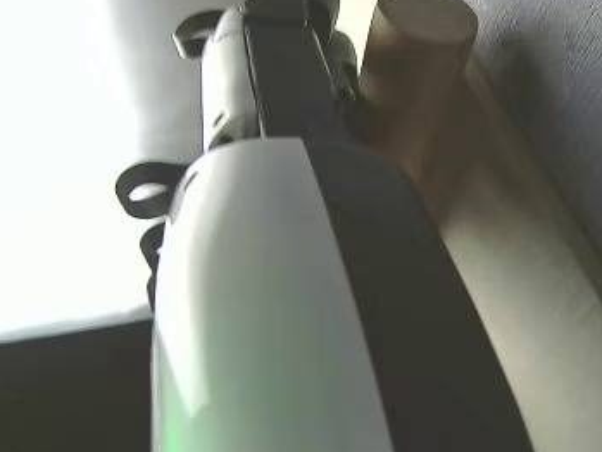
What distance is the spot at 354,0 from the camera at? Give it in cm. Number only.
21.8
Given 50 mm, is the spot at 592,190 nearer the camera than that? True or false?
False
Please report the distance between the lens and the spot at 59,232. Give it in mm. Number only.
480
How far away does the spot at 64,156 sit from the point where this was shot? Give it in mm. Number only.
420
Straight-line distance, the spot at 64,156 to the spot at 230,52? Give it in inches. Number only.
13.5
